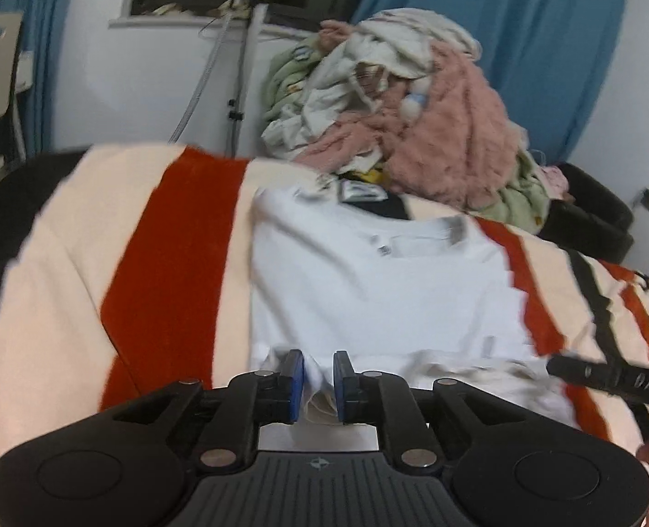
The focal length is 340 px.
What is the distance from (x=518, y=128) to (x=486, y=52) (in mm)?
380

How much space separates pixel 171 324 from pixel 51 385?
0.091 metres

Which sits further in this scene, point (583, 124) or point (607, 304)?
point (583, 124)

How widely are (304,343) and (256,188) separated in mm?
192

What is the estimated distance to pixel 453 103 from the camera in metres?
0.822

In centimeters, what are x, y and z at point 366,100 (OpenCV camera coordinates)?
(12.0, -46.5, 89.0)

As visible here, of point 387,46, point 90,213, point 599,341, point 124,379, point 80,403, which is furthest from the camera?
point 387,46

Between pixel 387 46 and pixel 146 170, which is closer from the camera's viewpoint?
pixel 146 170

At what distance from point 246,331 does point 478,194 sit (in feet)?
3.233

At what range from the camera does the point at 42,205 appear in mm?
228

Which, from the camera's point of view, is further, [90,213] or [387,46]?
[387,46]

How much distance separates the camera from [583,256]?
1.724ft

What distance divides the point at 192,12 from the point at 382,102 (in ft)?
3.104

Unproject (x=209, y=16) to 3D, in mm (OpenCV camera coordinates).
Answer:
(-460, -1012, 1067)

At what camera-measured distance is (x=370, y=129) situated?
94.0 cm

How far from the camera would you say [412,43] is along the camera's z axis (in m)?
0.837

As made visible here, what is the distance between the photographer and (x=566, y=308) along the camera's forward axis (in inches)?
15.31

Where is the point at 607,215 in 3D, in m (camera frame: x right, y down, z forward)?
(1.363, -0.251, 1.211)

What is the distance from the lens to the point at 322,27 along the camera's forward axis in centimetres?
93.8

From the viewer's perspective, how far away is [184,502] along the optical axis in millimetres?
45

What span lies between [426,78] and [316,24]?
0.674 metres

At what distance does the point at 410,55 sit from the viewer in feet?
2.725

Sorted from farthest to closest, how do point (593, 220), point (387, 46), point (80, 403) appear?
point (593, 220) → point (387, 46) → point (80, 403)
